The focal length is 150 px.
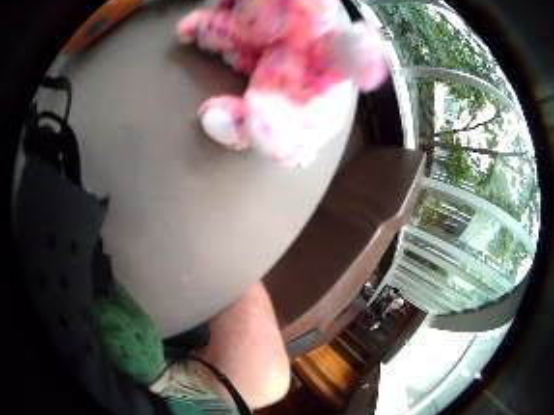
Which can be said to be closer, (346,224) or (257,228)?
(257,228)

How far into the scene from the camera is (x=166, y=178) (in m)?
0.09

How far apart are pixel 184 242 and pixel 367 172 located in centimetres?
96.6

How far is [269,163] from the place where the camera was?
13.3cm

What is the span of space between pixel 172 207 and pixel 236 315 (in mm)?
176

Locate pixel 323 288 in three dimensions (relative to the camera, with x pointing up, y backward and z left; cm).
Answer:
(-31.7, -51.1, -17.8)

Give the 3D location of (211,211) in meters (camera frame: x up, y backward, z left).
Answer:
(-0.004, -0.121, 0.057)

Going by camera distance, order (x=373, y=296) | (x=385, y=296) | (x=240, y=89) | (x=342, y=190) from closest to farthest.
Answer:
(x=240, y=89) < (x=342, y=190) < (x=373, y=296) < (x=385, y=296)

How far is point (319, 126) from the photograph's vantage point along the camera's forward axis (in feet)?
0.19

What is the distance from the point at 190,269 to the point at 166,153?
0.11m

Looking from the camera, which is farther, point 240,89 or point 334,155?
point 334,155

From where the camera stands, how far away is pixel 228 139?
8.9 cm

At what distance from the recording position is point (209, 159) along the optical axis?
10.5 cm

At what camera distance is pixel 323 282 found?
52.8cm

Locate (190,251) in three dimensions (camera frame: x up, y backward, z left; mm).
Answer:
(-43, -123, 82)

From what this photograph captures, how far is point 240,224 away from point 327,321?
3.152 feet

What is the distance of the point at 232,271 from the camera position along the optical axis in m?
0.16

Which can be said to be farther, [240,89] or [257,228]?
[257,228]

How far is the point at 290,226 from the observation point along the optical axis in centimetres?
17.8

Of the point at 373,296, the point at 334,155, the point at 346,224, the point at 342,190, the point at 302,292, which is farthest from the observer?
the point at 373,296

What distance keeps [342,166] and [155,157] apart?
1.06 metres

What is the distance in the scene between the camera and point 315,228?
2.424 feet

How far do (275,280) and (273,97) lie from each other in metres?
0.70
